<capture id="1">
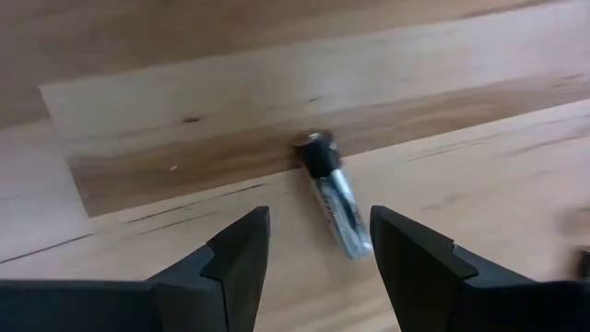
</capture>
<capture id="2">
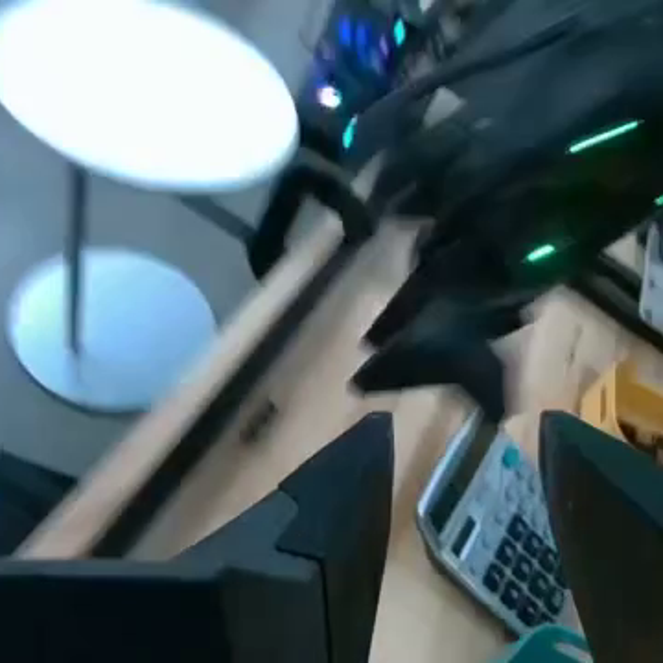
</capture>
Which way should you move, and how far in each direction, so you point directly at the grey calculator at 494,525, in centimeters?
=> 4.1 right, 21.6 down
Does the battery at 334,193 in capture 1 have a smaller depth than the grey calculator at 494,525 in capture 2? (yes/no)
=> yes
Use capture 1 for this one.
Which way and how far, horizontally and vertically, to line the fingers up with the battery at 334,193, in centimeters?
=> 0.4 right, 0.8 up
